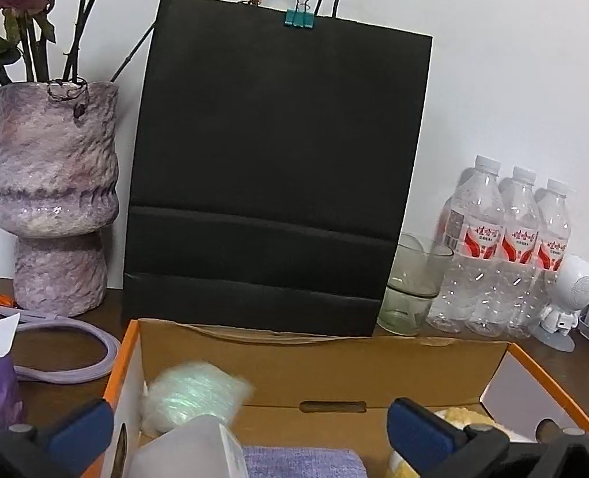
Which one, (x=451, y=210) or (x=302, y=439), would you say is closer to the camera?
(x=302, y=439)

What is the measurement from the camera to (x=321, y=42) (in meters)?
0.361

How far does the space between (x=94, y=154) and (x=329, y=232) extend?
0.230 m

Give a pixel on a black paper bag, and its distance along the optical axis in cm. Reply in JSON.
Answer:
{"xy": [277, 169], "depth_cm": 38.0}

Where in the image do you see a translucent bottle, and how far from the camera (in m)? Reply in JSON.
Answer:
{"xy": [191, 468], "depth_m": 0.170}

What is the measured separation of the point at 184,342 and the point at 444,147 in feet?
1.283

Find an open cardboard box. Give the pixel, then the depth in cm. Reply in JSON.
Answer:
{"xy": [312, 364], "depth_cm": 31.8}

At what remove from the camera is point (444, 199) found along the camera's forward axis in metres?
0.529

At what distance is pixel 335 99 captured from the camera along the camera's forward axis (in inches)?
14.58

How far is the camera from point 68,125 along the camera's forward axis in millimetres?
334

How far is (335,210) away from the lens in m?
0.393

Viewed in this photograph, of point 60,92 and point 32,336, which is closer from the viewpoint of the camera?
point 60,92

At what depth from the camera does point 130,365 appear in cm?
25.0

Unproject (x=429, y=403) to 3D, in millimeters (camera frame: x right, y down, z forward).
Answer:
(125, 144, 356)

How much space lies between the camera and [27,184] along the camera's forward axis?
331mm

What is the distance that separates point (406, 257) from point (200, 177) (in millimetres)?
272

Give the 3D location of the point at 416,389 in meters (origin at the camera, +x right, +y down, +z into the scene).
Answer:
(0.108, 0.127, 0.347)

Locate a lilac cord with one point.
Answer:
(66, 376)

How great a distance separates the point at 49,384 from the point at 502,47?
0.625 meters

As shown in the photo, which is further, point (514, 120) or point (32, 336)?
point (514, 120)

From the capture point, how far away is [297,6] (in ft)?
1.419
